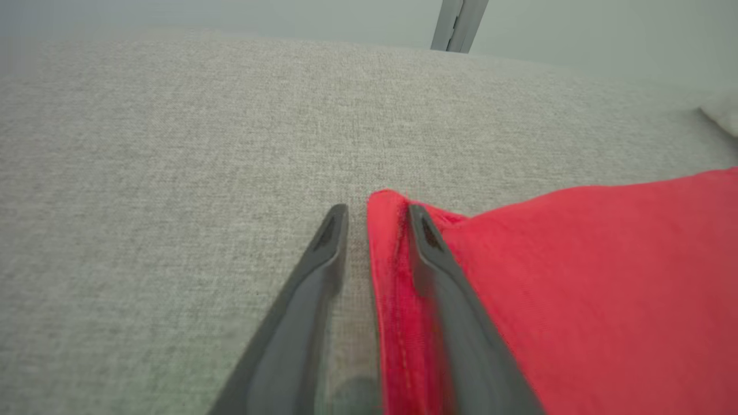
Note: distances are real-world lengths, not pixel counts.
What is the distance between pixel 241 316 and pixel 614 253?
5.18 inches

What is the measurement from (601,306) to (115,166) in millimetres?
187

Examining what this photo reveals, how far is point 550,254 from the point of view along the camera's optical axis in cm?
10.0

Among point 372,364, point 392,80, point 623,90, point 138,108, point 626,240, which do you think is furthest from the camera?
point 623,90

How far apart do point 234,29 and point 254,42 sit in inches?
12.65

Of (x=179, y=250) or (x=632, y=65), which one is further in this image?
(x=632, y=65)

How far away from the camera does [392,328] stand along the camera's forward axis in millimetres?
83

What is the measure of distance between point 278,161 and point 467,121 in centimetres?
10.1

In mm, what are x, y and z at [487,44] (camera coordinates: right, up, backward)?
(214, 277, -496)

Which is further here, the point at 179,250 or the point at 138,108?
the point at 138,108

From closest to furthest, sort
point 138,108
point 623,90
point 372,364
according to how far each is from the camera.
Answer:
point 372,364 → point 138,108 → point 623,90

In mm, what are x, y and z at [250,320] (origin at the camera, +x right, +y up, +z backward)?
(-34, -35, -81)

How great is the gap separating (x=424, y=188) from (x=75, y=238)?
12.6 centimetres

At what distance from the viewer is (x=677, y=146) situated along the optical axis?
16.2 cm

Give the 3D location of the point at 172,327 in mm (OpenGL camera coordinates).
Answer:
(-55, -37, -77)

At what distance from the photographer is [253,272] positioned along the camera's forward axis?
0.292ft

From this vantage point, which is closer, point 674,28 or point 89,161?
point 89,161

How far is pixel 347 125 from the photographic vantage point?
0.453 ft

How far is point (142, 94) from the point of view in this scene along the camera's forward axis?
0.456ft

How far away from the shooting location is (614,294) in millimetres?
93

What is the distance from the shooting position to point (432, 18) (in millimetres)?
454

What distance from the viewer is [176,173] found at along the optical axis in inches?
4.32

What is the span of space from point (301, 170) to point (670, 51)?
31.50 inches
